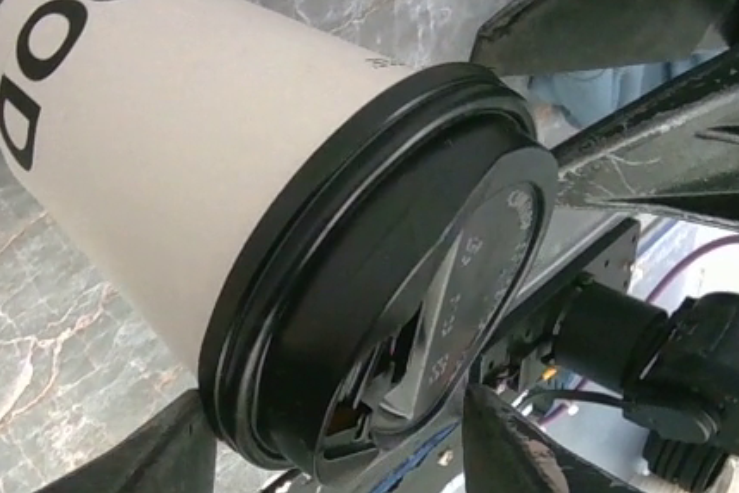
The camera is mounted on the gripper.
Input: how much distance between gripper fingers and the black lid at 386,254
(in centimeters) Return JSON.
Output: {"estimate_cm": 4.4}
